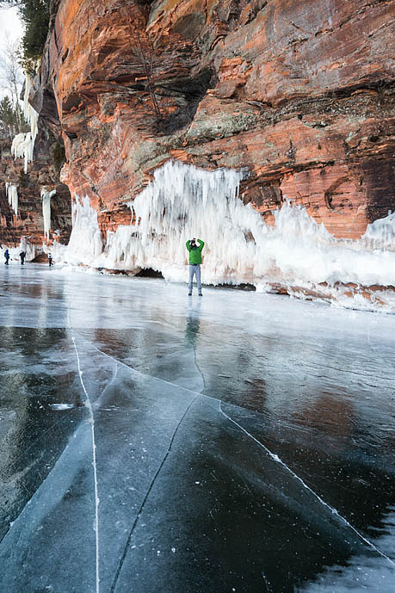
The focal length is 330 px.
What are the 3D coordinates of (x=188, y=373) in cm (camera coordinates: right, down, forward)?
(-7, 60, 259)

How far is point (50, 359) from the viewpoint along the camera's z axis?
2.81 metres

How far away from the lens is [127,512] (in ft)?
3.82

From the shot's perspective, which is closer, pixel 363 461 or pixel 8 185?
pixel 363 461

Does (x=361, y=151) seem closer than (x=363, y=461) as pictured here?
No

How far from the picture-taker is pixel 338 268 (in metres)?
7.63

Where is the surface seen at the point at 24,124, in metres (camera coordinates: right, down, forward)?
(-17.96, -17.93, 34.77)

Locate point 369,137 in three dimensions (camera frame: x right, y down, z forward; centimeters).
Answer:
(372, -344, 697)

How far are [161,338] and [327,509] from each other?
2727mm

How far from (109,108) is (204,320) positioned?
1190 cm

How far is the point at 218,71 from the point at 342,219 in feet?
19.8

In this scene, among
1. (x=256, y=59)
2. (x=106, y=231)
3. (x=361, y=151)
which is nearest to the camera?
(x=361, y=151)

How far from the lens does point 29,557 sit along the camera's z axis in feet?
3.20

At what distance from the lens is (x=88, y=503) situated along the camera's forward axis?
1198 millimetres

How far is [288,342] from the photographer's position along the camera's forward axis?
150 inches

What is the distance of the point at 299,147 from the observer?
8.24 metres

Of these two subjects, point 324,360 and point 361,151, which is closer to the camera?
point 324,360

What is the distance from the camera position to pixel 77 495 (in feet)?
4.06

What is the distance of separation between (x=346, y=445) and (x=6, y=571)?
1.44m

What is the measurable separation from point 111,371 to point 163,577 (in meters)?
1.77

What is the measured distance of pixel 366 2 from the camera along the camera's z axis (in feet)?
21.9

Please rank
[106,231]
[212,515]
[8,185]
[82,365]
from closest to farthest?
[212,515] → [82,365] → [106,231] → [8,185]

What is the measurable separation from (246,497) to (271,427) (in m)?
0.58
